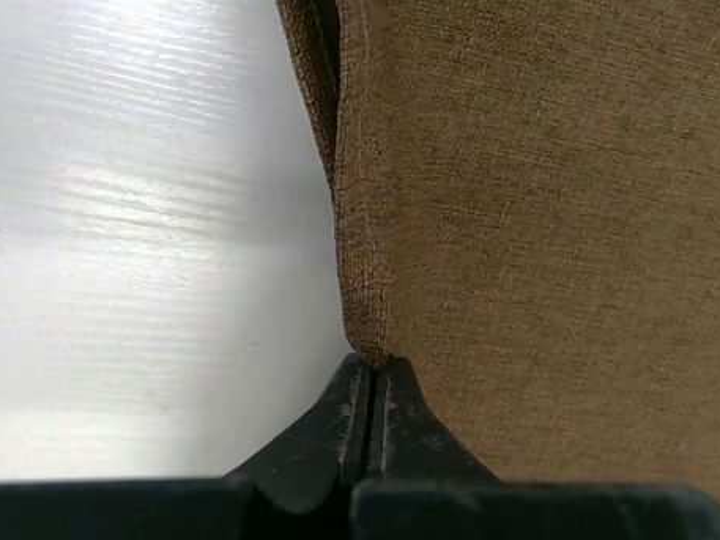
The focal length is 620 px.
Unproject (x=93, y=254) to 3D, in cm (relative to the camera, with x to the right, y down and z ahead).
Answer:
(-7.4, -0.4, 17.6)

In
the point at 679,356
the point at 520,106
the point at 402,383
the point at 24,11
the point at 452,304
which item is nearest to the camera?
the point at 402,383

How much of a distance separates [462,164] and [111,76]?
0.306 feet

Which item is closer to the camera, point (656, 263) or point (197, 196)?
point (197, 196)

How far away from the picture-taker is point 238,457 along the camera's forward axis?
0.21 meters

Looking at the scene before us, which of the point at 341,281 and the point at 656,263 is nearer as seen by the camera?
the point at 341,281

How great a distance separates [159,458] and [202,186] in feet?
0.32

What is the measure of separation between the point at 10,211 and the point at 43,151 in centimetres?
2.0

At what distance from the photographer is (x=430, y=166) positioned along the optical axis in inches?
6.81

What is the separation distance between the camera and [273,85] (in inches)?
6.33

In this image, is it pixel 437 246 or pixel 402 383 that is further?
pixel 437 246

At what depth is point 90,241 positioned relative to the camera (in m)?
0.17

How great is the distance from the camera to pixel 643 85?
171mm

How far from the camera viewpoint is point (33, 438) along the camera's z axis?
0.20 metres

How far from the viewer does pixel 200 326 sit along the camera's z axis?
189mm

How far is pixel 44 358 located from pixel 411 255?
114 mm

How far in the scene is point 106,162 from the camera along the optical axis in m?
0.17

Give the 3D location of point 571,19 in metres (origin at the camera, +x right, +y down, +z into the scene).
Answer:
(0.056, -0.067, 0.162)

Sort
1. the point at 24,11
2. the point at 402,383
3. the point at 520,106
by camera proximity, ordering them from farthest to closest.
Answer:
the point at 520,106 > the point at 24,11 > the point at 402,383

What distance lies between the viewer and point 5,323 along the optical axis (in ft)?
0.60

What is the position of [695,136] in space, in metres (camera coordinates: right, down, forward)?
(0.101, -0.040, 0.179)

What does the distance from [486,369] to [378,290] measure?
6.6 centimetres
